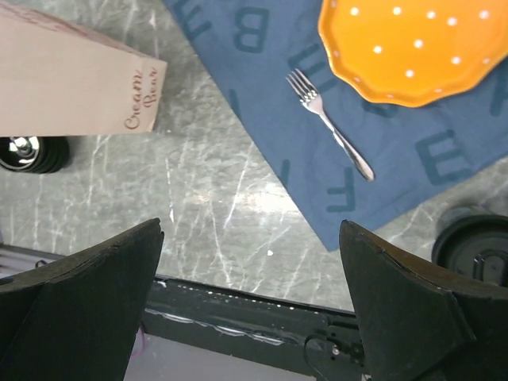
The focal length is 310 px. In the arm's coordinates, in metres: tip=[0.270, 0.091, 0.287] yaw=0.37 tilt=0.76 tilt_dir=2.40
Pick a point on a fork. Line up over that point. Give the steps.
Fork: pixel (311, 99)
Where the gripper would land: (341, 161)
Error right in the image ≈ -0.041 m
Error up in the image ≈ 0.076 m
Image right, in the arm's axes = (cos(yaw), sin(yaw)) = (cos(0.37), sin(0.37)) = (0.932, 0.362)
Image up, in the arm's axes = (-sin(yaw), cos(yaw)) = (-0.362, 0.932)
Move = error right × image right + error up × image up = -0.041 × (0.932, 0.362) + 0.076 × (-0.362, 0.932) = (-0.066, 0.056) m
Goal = tip + move = (0.270, 0.091) + (-0.066, 0.056) = (0.204, 0.147) m
Length of the move = √((-0.066)² + 0.056²) = 0.087 m
Lined up before moving (within 0.02 m)? 0.087 ≥ 0.02, so no
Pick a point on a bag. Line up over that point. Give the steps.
Bag: pixel (71, 81)
Where the gripper would land: (341, 161)
Error right in the image ≈ -0.267 m
Error up in the image ≈ 0.093 m
Image right, in the arm's axes = (cos(yaw), sin(yaw)) = (cos(0.37), sin(0.37)) = (0.932, 0.362)
Image up, in the arm's axes = (-sin(yaw), cos(yaw)) = (-0.362, 0.932)
Move = error right × image right + error up × image up = -0.267 × (0.932, 0.362) + 0.093 × (-0.362, 0.932) = (-0.283, -0.010) m
Goal = tip + move = (0.270, 0.091) + (-0.283, -0.010) = (-0.013, 0.081) m
Length of the move = √((-0.283)² + (-0.010)²) = 0.283 m
Lined up before moving (within 0.02 m)? 0.283 ≥ 0.02, so no
